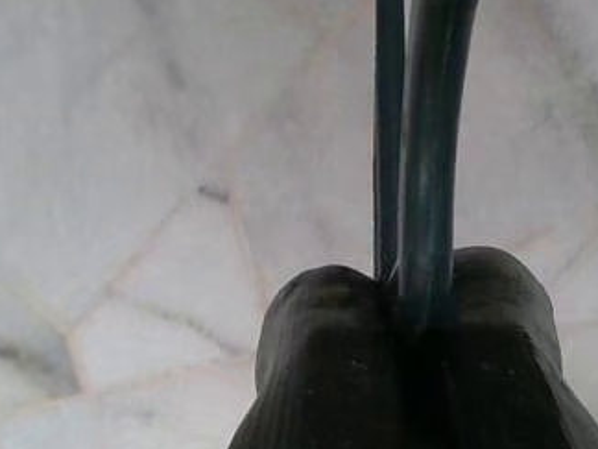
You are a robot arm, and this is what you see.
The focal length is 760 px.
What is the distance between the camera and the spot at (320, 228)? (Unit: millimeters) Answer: 700mm
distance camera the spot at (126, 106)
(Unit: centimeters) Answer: 75.9cm
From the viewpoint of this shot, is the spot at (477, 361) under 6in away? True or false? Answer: true
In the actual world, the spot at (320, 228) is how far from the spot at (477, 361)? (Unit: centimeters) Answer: 63.4cm
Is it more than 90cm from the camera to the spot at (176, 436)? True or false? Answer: false
